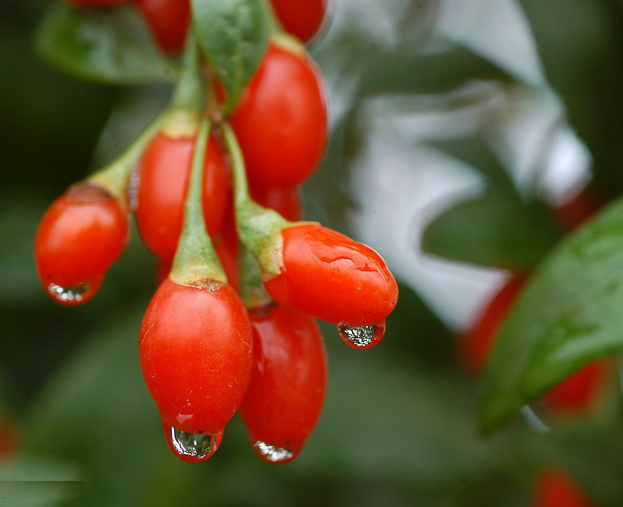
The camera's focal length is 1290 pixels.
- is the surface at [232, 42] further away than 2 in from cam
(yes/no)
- yes
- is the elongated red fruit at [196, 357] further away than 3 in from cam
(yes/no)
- yes
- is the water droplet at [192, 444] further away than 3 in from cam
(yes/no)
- yes
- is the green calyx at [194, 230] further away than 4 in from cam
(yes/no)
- yes
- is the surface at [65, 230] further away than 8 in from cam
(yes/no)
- no
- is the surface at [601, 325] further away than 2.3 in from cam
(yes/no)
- yes
